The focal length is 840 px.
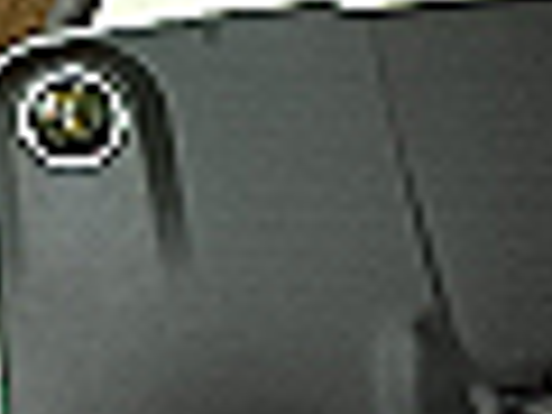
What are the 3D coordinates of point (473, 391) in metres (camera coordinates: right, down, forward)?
(0.097, 0.090, 0.410)

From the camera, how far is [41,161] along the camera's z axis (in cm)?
44.4

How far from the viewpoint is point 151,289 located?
439mm

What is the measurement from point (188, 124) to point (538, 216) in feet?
0.716

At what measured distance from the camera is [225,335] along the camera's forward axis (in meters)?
0.437

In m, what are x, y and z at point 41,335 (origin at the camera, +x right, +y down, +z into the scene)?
(-0.118, 0.065, 0.433)

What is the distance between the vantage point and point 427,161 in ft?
1.663

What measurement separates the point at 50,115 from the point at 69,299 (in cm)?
9.8

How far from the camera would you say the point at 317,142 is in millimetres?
461

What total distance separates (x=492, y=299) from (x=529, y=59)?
0.159 m

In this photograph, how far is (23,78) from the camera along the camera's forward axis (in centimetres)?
44.7

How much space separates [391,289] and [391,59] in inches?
6.25

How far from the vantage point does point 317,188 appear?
17.93 inches

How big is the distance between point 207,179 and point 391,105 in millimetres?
134

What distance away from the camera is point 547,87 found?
0.525 meters

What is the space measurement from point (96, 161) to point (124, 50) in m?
0.063

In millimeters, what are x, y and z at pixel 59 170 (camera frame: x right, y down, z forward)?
(-113, -20, 445)

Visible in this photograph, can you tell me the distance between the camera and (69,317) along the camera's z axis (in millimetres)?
435
